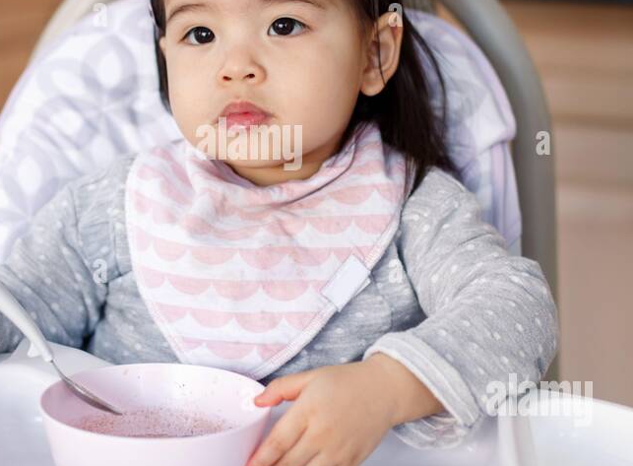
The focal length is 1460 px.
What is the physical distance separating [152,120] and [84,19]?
0.33 feet

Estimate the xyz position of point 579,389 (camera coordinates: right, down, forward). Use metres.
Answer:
(0.31, 0.19, 1.75)

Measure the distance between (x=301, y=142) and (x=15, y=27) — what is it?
5.78ft

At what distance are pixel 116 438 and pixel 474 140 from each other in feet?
1.50

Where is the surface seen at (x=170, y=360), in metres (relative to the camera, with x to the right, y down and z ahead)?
(-0.10, 0.09, 1.02)

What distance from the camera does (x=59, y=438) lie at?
0.79 metres

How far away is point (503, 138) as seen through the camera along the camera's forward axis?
1120 millimetres

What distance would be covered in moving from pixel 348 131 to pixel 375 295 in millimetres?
139

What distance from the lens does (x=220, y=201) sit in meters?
1.03

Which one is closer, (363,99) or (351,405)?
(351,405)

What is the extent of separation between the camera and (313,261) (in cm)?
101

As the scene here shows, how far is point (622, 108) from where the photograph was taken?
1.79 m

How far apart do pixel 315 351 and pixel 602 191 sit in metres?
0.90

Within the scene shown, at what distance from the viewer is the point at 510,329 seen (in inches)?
35.3

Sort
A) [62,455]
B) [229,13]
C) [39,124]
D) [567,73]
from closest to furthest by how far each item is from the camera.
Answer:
[62,455] < [229,13] < [39,124] < [567,73]

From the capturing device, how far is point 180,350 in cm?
99

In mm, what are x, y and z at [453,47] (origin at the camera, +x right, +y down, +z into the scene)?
(108, -146, 1152)

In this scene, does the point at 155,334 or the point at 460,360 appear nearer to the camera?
the point at 460,360

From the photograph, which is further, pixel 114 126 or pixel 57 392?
pixel 114 126

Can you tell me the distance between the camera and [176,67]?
98cm

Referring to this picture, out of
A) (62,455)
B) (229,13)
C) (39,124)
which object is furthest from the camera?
(39,124)

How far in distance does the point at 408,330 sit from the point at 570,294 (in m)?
0.96

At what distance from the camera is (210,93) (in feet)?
3.15
